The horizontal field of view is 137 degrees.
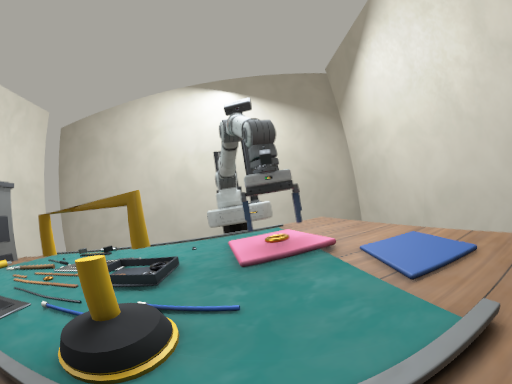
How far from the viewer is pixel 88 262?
129mm

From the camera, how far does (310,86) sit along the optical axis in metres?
2.255

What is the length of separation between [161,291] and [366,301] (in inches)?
10.98

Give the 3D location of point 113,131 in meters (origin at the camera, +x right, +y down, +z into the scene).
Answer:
(-1.672, -0.710, 2.058)

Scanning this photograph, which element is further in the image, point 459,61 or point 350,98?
point 350,98

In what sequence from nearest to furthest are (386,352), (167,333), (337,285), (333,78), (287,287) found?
(386,352), (167,333), (337,285), (287,287), (333,78)

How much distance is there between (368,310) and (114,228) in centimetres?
249.7

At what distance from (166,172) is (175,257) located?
1829 millimetres

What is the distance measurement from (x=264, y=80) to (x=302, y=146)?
88.6 cm

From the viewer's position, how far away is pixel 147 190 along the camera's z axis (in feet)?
6.714

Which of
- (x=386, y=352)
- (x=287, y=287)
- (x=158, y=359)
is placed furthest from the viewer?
(x=287, y=287)

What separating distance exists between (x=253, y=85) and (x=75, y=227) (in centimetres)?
273.7

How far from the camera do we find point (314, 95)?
7.378 ft

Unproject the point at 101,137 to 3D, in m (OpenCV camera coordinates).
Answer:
(-1.850, -0.652, 2.042)

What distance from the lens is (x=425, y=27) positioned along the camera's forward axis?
72.3 cm

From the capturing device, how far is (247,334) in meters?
0.155

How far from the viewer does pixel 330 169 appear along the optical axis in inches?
86.45

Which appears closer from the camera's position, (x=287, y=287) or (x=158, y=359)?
(x=158, y=359)

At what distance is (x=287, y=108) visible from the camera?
2.212 meters

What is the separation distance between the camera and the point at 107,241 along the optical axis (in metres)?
1.969

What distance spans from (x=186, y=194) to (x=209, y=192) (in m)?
0.238

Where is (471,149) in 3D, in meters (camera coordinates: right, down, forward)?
(1.155, -0.228, 0.714)

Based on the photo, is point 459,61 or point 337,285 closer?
point 337,285
